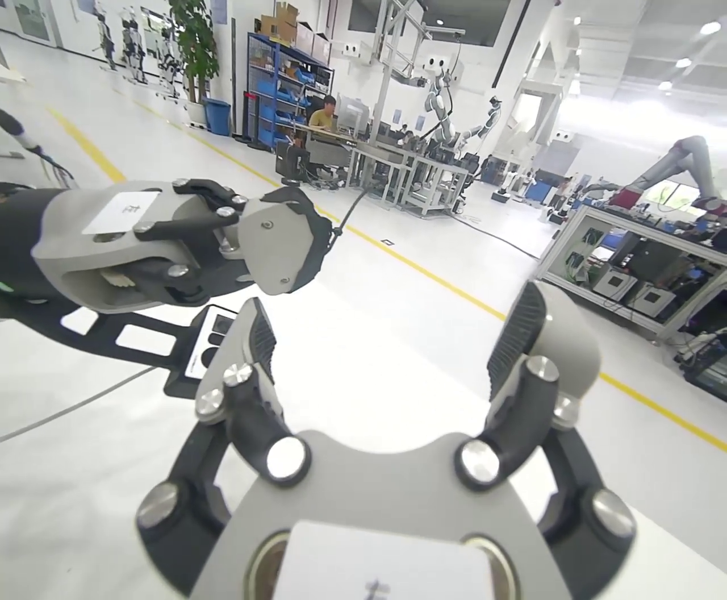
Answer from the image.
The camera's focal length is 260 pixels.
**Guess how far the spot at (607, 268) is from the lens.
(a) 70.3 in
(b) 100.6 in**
b

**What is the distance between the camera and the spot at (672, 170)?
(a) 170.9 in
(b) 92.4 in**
b

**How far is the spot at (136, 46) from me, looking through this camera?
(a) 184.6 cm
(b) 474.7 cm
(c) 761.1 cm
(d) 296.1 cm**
b

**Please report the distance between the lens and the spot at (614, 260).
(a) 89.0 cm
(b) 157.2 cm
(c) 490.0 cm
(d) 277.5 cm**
d

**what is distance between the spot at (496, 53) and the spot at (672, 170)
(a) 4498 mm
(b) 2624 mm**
a

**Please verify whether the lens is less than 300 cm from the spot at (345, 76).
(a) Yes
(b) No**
b

